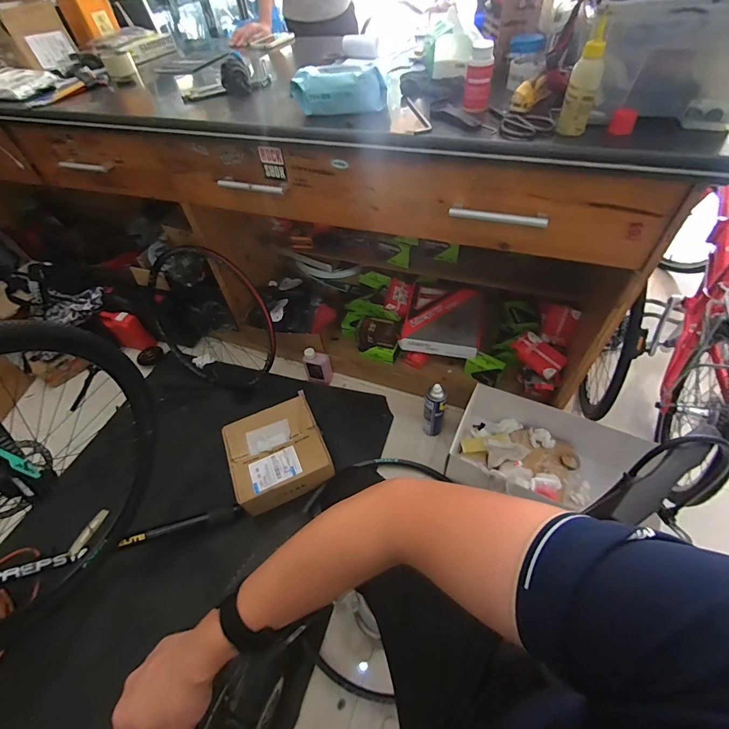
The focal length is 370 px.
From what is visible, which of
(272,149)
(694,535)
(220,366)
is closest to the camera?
(272,149)

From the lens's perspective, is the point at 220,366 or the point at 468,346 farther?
the point at 220,366

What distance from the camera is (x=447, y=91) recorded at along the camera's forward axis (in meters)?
0.745

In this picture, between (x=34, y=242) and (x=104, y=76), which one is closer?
(x=104, y=76)

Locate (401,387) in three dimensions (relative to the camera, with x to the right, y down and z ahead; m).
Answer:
(0.136, 0.083, 1.331)

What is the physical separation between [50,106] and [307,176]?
0.823 meters

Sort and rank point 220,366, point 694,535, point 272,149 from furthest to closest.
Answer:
point 220,366 → point 694,535 → point 272,149

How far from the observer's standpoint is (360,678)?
839 millimetres

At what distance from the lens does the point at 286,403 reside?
1200mm

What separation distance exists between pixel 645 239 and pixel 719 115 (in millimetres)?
191

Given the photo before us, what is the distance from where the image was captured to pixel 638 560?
0.657 ft

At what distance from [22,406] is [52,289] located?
513mm

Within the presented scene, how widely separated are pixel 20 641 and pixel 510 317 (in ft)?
5.552

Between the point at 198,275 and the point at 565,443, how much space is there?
1.432m

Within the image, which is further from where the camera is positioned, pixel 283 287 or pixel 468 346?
pixel 283 287

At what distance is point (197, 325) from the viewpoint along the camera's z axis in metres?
1.487

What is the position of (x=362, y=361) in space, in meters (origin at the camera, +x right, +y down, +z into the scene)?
(-0.007, -0.011, 1.345)

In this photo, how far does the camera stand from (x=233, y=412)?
1.405 metres

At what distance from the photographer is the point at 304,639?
0.873 meters

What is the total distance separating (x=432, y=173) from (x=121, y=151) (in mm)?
894

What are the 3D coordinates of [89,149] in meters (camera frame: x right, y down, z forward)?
(-0.796, -0.623, 1.059)

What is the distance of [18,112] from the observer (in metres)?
1.052

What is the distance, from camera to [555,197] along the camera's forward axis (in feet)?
2.163
